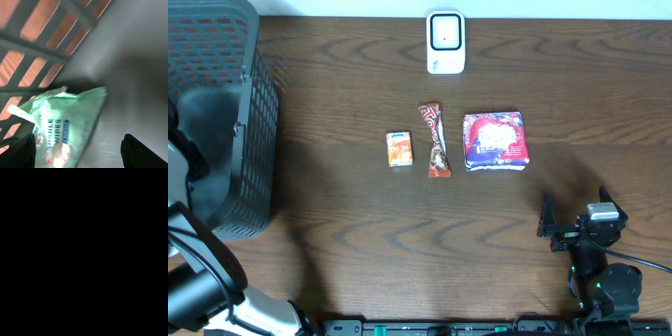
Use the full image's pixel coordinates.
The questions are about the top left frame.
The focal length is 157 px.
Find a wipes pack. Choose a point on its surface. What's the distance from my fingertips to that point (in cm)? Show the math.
Where the fingertips would meet: at (75, 142), depth ≈ 9.5 cm
Wipes pack: at (61, 121), depth ≈ 12.0 cm
Ahead = object depth - fingertip depth = 12.0 - 9.5 = 2.5 cm
Right of the fingertips ≈ -1.1 cm
Down from the fingertips ≈ -0.8 cm
Straight-line distance = √(ahead² + right² + down²) = √(2.5² + (-1.1)² + (-0.8)²) = 2.8 cm
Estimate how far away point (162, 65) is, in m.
0.123
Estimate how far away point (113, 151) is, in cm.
14.2
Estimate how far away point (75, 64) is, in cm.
14.4
